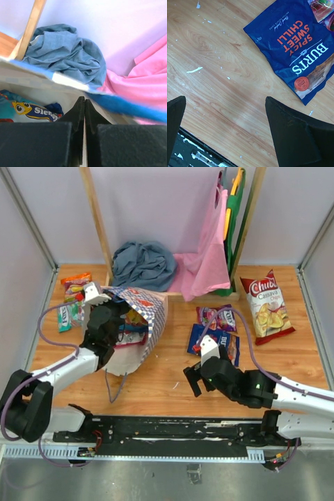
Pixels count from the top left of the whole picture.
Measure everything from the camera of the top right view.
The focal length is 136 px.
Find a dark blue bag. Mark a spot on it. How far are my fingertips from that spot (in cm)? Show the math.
Where the fingertips would meet: at (224, 100), depth: about 14.9 cm
Dark blue bag: at (298, 52), depth: about 26.2 cm
Forward = object depth - fingertip depth = 26.2 - 14.9 = 11.3 cm
Right of the fingertips: about 13.8 cm
Down from the fingertips: about -7.8 cm
Distance = sqrt(forward^2 + right^2 + down^2) = sqrt(11.3^2 + 13.8^2 + (-7.8)^2) = 19.5 cm
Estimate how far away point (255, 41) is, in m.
0.241
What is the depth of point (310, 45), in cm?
25.7
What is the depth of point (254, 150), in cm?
27.8
